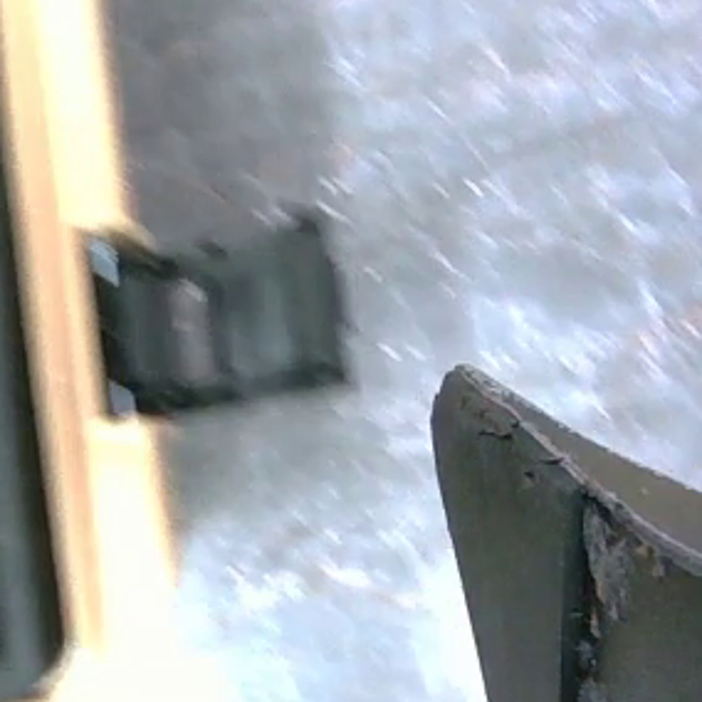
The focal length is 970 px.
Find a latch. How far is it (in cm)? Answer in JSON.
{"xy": [213, 322], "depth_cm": 28.4}
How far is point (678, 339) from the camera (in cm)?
38.7
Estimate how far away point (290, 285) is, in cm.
26.4
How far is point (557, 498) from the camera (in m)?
0.098
